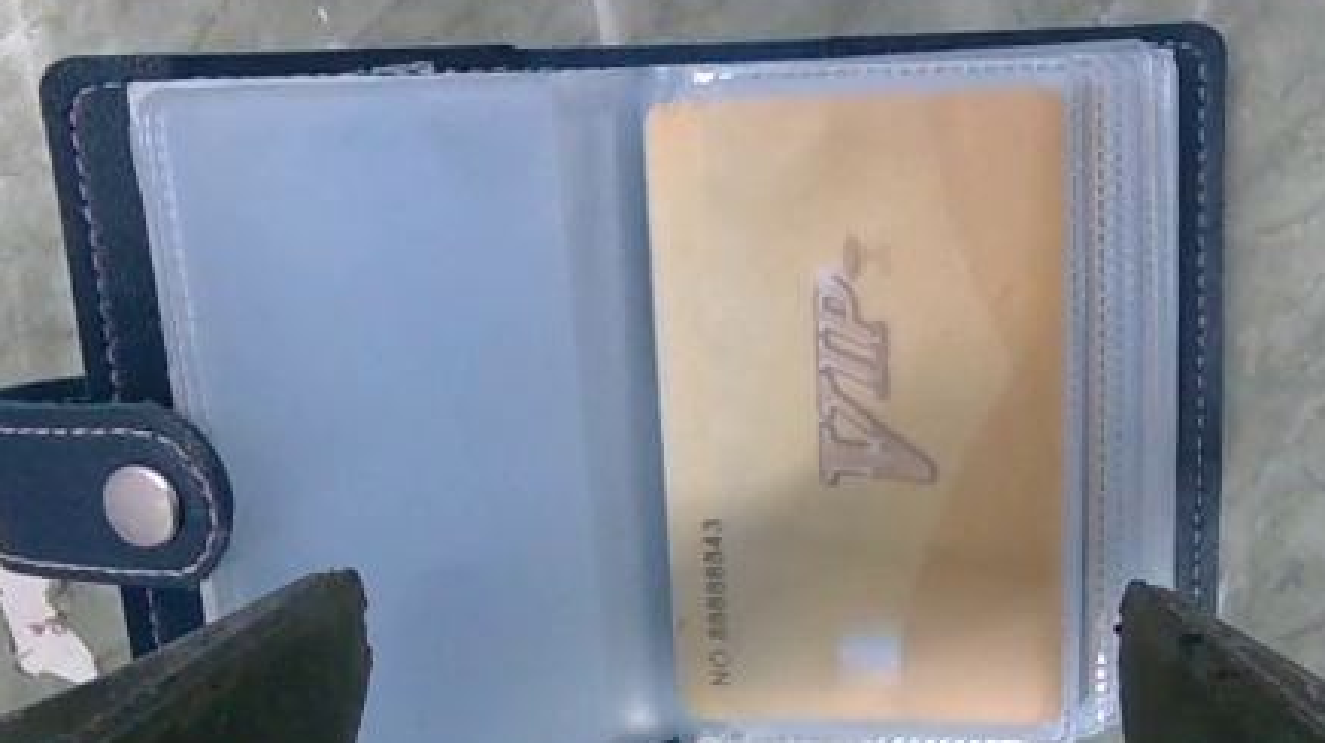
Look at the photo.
In terms of width, is the orange-tan credit card at pixel <862, 213> smaller than 2.6 cm? No.
To be placed on the card holder at pixel <683, 350>, does the orange-tan credit card at pixel <862, 213> have to go down or up in the frame? down
State which way the orange-tan credit card at pixel <862, 213> must move sideways for it to be horizontally centred in the photo. left
